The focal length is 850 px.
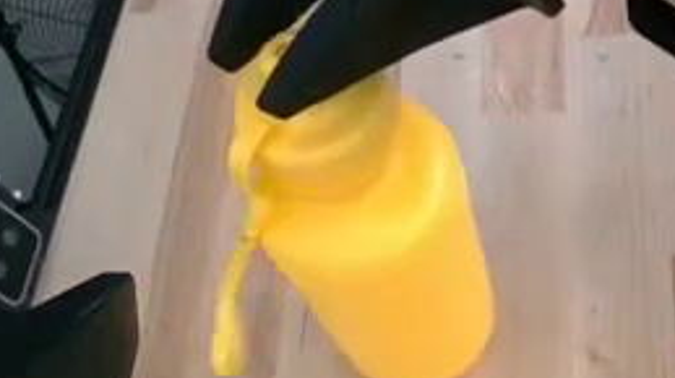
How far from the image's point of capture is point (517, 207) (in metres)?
0.41

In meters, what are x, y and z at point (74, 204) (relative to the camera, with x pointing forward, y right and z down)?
(0.473, -0.146, 0.008)

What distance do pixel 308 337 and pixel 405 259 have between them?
0.14 meters

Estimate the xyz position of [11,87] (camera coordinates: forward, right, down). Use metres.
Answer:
(1.691, -0.646, -0.203)

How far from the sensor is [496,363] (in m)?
0.37

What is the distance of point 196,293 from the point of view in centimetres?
42.5

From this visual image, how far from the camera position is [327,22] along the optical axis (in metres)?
0.20

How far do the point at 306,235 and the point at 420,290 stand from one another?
54 mm

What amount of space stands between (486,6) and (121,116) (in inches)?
12.72

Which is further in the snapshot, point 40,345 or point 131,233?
point 131,233

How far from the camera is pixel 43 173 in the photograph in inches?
19.18

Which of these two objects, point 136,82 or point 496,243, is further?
point 136,82

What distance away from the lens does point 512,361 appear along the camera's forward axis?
370 mm

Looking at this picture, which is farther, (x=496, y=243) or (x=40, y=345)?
(x=496, y=243)

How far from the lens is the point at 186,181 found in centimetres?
46.1

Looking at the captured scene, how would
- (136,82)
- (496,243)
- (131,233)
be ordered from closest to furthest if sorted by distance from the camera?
(496,243), (131,233), (136,82)

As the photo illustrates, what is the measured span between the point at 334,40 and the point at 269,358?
8.97 inches

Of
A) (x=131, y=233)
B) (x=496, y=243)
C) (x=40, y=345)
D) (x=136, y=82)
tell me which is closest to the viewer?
(x=40, y=345)

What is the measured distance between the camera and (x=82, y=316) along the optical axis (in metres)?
0.09

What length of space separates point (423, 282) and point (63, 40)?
1154 mm

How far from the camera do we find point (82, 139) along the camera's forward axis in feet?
1.62

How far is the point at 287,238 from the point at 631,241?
0.19m

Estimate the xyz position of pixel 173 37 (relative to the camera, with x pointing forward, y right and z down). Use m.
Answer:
(0.519, -0.100, -0.093)
